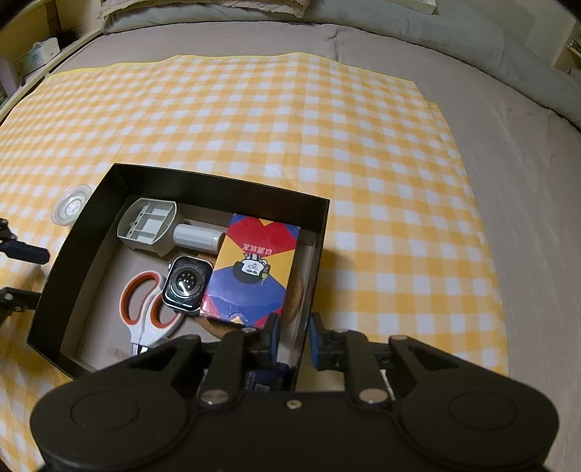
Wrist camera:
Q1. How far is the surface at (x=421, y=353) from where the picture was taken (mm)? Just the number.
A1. 76

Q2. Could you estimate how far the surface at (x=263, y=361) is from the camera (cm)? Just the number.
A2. 9.0

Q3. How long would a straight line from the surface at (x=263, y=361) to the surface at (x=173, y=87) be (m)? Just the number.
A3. 0.485

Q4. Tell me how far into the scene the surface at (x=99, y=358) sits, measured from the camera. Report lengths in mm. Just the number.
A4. 179

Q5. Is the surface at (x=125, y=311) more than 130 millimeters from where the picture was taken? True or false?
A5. True

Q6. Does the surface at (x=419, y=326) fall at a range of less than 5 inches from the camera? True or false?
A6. False

